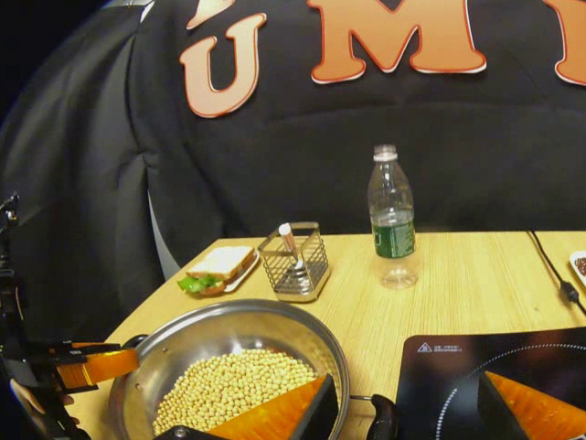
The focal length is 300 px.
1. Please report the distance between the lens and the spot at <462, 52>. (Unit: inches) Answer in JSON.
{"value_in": 17.2}
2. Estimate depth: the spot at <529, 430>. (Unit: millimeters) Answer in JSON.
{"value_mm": 52}
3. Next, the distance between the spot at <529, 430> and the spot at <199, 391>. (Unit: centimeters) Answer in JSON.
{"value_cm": 33.4}
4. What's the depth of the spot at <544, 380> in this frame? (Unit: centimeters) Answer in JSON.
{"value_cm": 13.6}
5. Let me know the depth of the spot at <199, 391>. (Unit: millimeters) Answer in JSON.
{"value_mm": 281}
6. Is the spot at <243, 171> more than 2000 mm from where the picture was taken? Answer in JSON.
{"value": false}
